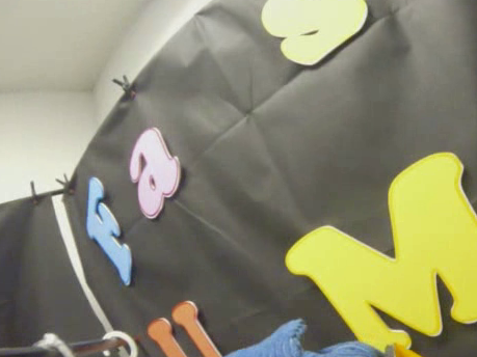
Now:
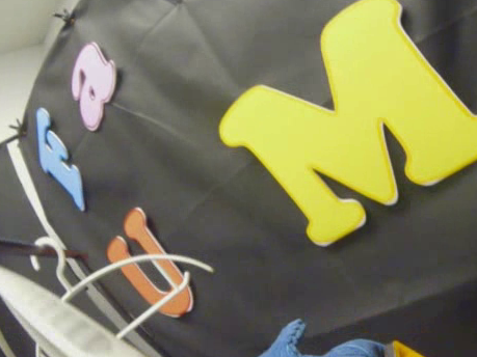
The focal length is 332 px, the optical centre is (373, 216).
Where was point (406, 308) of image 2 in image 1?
out of view
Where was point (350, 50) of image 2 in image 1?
[414, 206]
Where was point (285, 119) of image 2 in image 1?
[348, 260]
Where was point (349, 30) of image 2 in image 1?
[415, 188]
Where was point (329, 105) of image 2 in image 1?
[391, 253]
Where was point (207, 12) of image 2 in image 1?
[277, 132]
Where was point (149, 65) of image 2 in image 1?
[214, 173]
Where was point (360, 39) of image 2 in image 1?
[424, 198]
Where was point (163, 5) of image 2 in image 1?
[232, 111]
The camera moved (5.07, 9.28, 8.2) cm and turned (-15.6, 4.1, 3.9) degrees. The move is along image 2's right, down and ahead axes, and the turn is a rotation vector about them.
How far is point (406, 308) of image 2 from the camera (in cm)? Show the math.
In image 1: out of view, so can't triangulate
Estimated depth ~ 55.2 cm
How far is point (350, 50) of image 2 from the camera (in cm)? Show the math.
In image 1: (414, 206)
Lens distortion: too large to triangulate
Estimated depth ~ 39.5 cm
